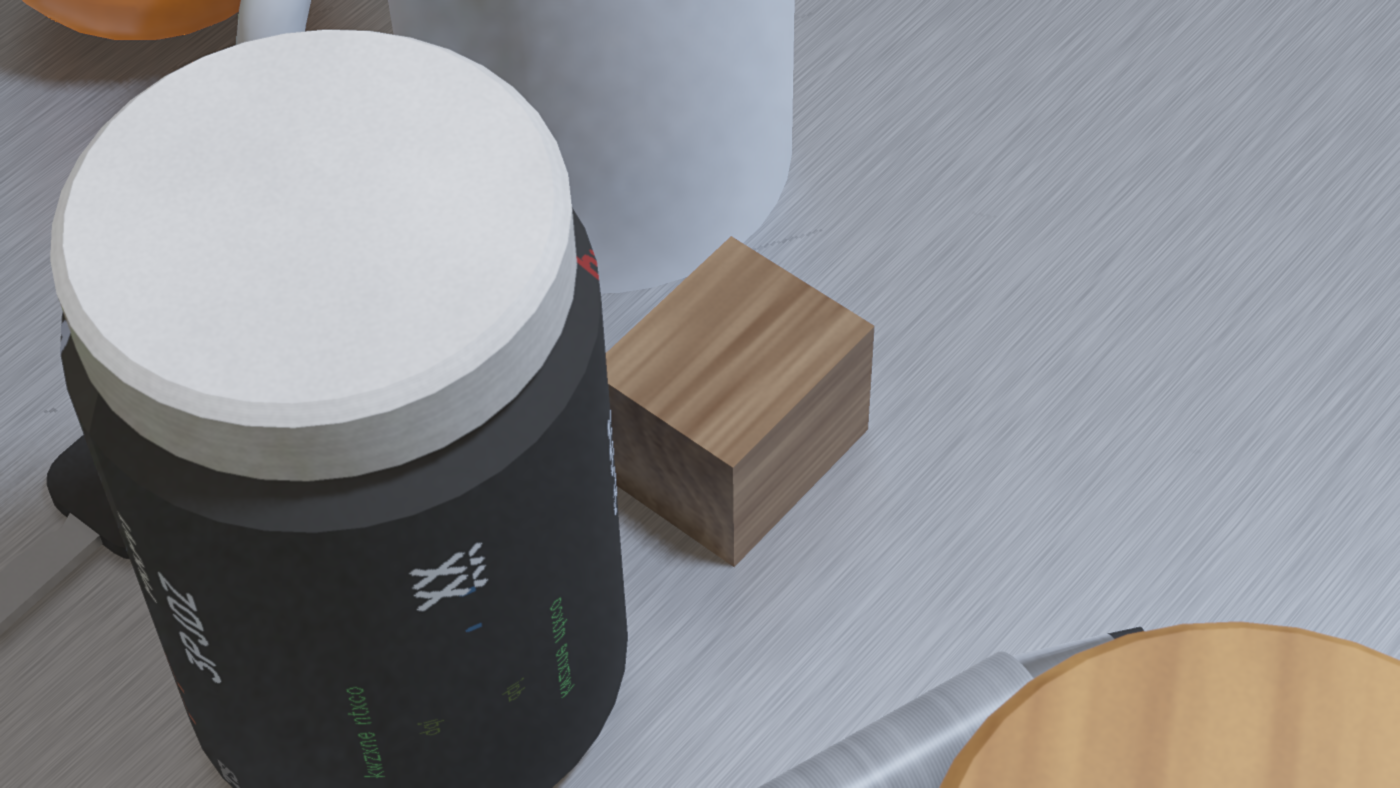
Q: Which one is farther, camera-wise: the jar seen at (352,412) or the block seen at (736,398)?
A. the block
B. the jar
A: A
Q: distance from the block seen at (736,398) to the jar seen at (352,412)?
A. 111 mm
B. 159 mm
A: A
Q: the camera and the spot at (412,15) less than 200 mm apart?
A. No
B. Yes
A: A
Q: Check whether the spot at (1140,641) lies at a greater depth than the spot at (110,34).
A. No
B. Yes
A: A
